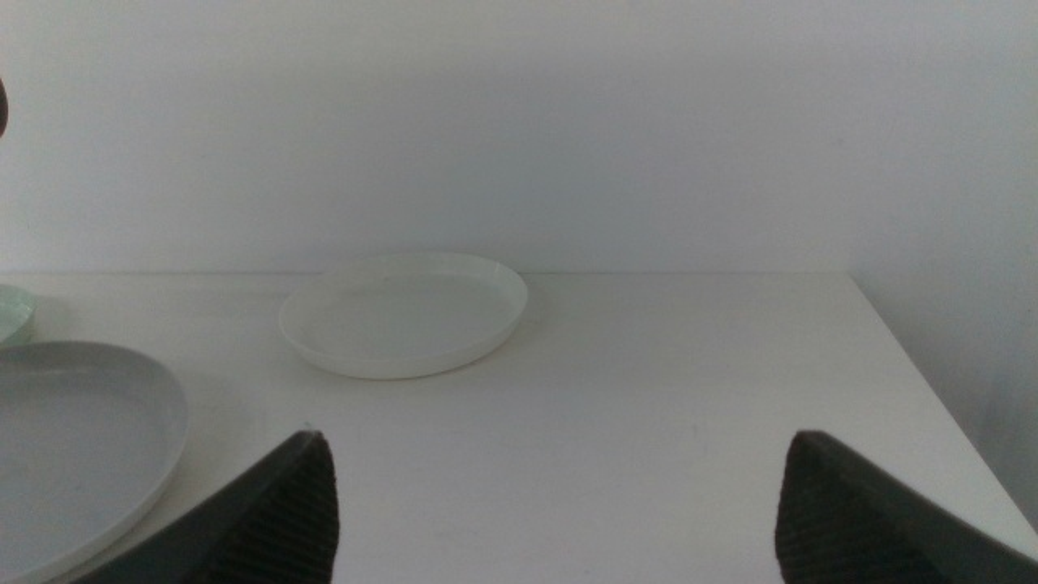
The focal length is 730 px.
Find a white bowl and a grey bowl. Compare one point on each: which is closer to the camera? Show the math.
White bowl: at (407, 313), depth ~ 58.0 cm
Grey bowl: at (65, 438), depth ~ 43.8 cm
Compare the depths: 43.8 < 58.0
Answer: grey bowl
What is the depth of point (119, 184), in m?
0.643
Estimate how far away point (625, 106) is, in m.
0.580
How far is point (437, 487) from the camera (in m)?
0.393
